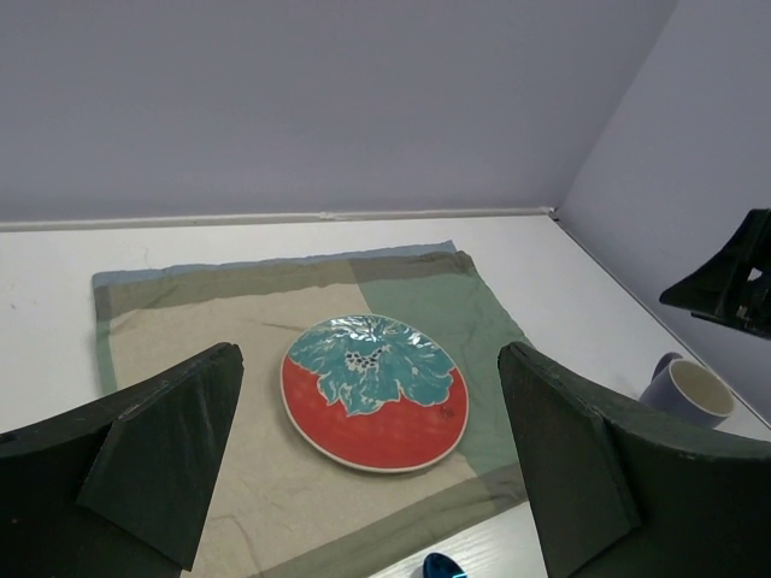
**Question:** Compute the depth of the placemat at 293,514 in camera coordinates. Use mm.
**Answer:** 414 mm

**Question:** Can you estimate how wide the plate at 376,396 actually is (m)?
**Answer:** 0.21 m

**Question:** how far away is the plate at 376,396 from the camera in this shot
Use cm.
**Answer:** 53 cm

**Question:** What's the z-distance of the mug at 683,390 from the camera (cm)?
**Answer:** 57 cm

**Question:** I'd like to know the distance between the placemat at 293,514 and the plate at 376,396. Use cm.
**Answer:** 16 cm

